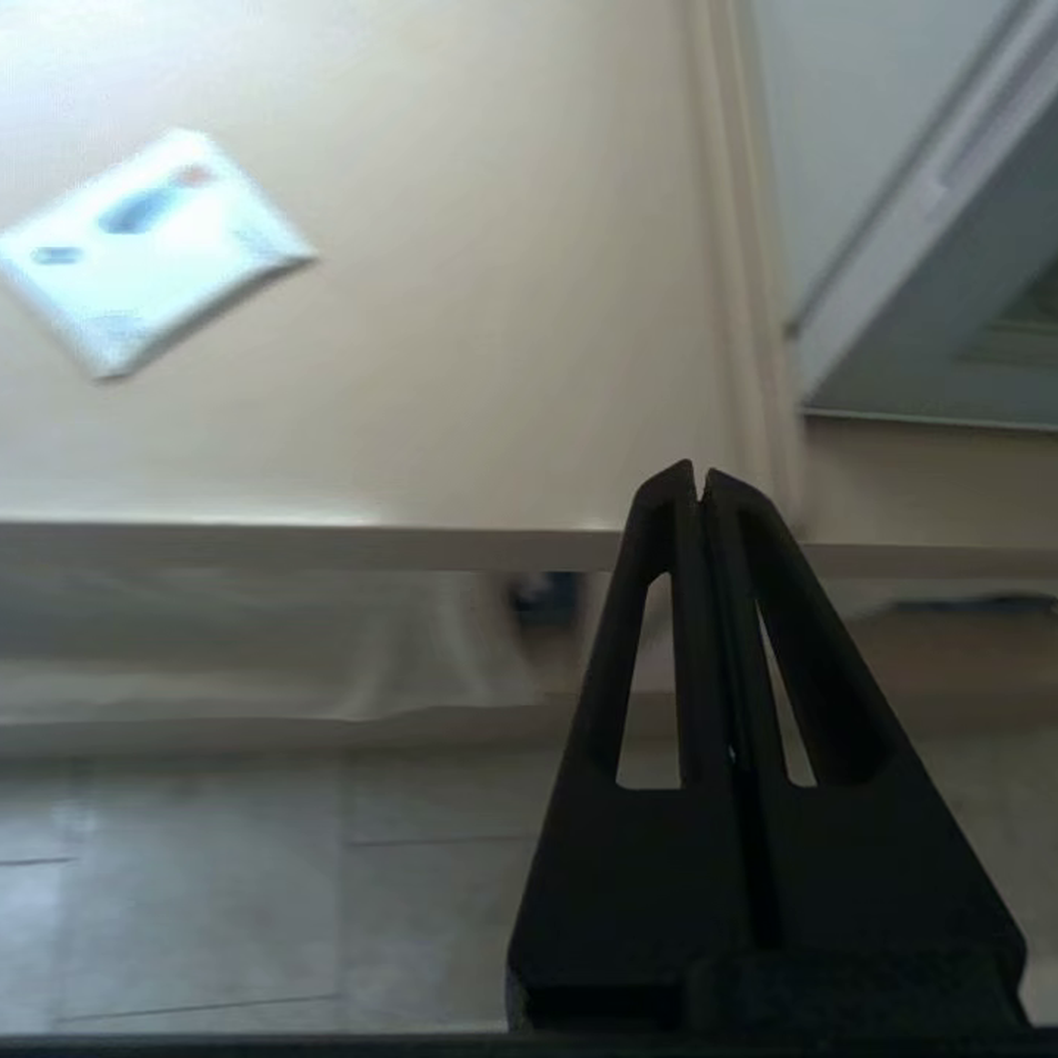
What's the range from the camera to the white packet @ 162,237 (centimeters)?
~49.4 centimeters.
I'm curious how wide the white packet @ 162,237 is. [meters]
~0.125 meters.
